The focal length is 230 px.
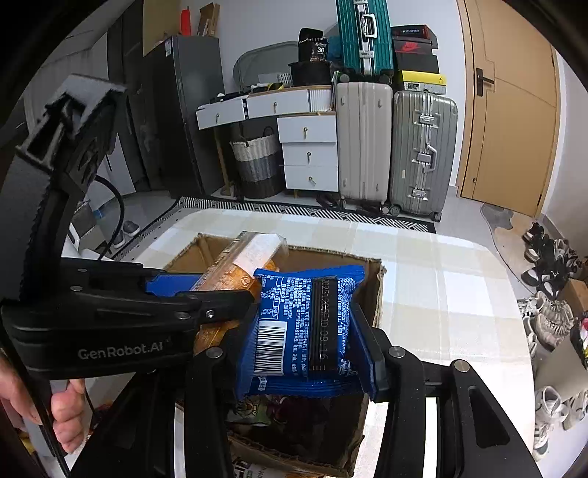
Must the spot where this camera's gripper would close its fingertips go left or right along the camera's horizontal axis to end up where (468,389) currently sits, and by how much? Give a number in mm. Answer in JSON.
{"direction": "right", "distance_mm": 54}

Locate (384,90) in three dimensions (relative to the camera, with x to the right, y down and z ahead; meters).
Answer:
(0.483, -0.990, 1.034)

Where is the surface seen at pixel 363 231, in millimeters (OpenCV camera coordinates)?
(112, -43, 418)

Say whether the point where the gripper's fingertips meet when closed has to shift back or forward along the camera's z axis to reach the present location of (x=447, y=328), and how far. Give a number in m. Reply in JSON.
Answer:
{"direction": "forward", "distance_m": 0.112}

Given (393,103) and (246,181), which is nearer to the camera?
(393,103)

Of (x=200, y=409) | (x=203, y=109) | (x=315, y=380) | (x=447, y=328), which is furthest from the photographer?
(x=203, y=109)

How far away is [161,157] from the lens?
1860mm

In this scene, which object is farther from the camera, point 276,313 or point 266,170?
point 266,170

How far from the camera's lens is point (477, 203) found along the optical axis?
172.8cm

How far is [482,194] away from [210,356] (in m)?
2.461

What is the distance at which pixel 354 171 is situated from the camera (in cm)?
148.5

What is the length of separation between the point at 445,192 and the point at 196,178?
2.065 m

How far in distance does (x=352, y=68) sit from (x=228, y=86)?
4.296 feet

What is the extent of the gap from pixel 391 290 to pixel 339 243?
0.131m

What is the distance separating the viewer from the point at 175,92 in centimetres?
129.1

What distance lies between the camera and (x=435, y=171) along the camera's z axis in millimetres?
1248

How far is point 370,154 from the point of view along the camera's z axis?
4.479 feet

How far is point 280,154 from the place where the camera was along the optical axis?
67.55 inches

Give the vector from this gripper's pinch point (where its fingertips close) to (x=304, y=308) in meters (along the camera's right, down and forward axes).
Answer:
(-0.001, -0.011, -0.027)

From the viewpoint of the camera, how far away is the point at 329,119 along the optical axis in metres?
1.288

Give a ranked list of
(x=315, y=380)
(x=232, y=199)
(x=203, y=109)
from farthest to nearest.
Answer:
(x=232, y=199), (x=203, y=109), (x=315, y=380)

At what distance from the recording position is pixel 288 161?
5.284 feet

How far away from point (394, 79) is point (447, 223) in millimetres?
1119

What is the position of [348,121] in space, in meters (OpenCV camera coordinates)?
(0.280, -0.858, 1.262)

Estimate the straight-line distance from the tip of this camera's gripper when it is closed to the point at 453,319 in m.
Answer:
0.241

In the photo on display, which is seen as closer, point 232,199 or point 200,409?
point 200,409

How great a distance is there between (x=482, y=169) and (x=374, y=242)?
204.7 centimetres
